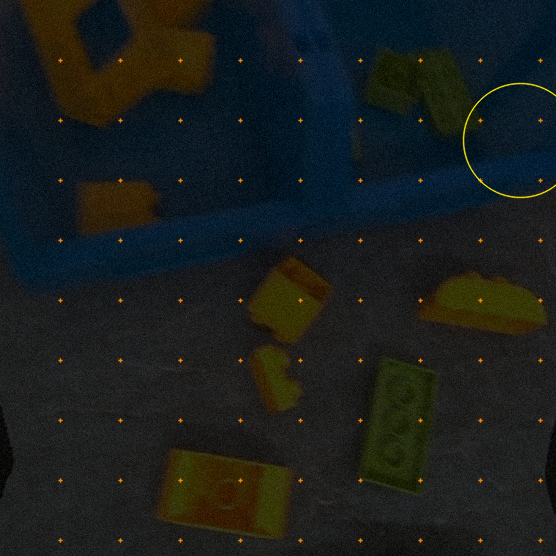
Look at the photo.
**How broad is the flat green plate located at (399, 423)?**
About 3.6 cm across.

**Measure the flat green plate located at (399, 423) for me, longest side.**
Approximately 6.4 cm.

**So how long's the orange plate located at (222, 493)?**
Around 6.2 cm long.

